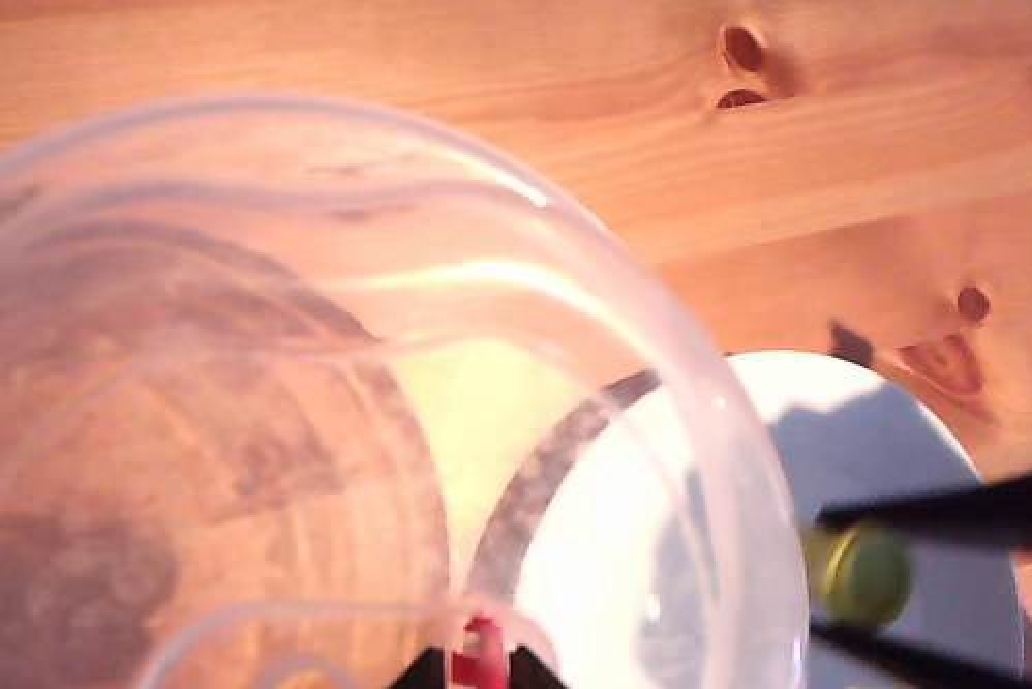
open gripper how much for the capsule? 29mm.
